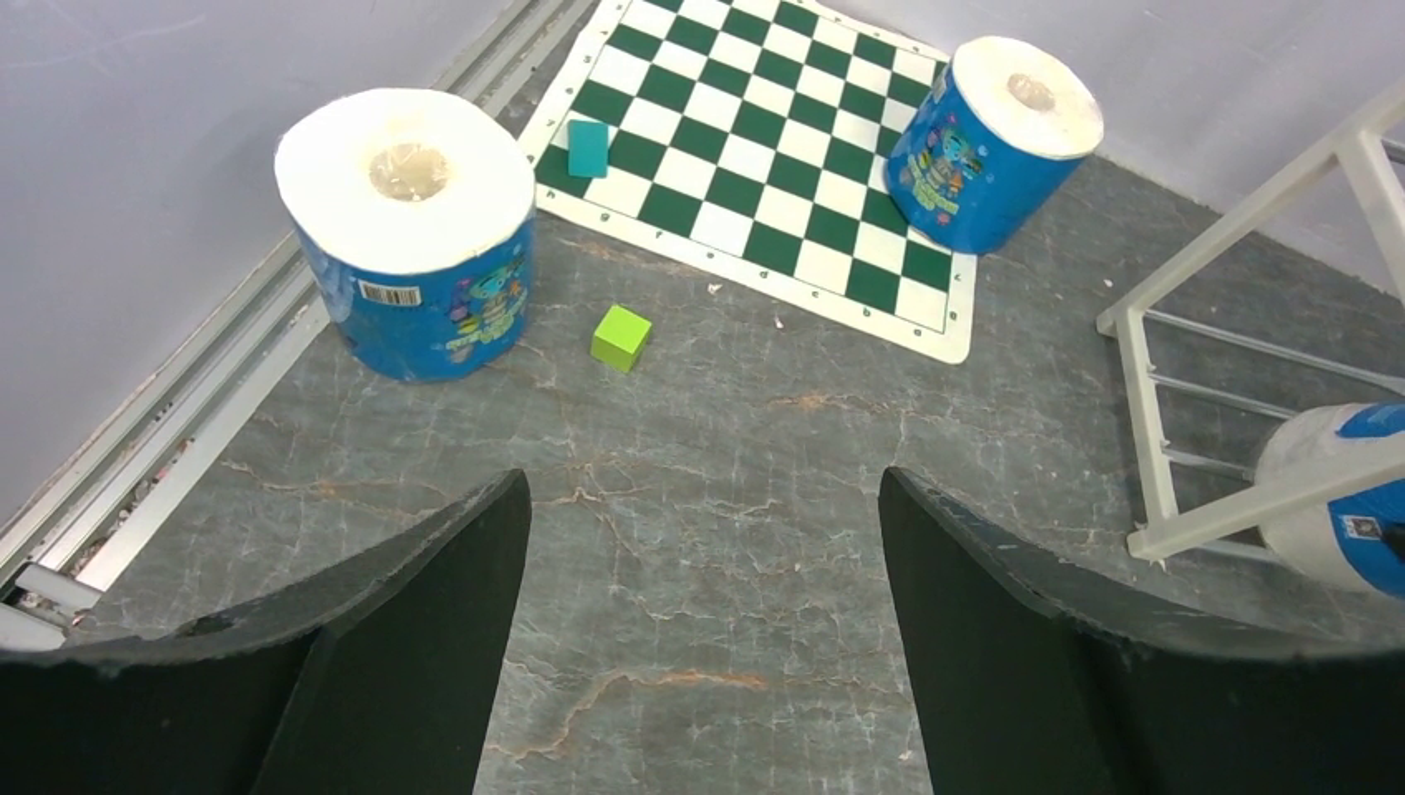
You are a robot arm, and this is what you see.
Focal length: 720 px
Query: If you subtract the horizontal image position of the roll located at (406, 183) from that of the small green cube located at (622, 332), measured from the left edge, is the result positive?
Result: yes
Query: To focus on the small teal block located at (587, 133) instead of the roll, should a photographer set the lens nearer or farther?
Result: farther
Query: If the roll had been mistakenly moved to exactly where the small green cube located at (622, 332) is, which way would it need to go back in the image, right or left?
Result: left
Query: Would the roll need a longer hook than the small teal block located at (587, 133) to pull it in to the camera?
Result: no
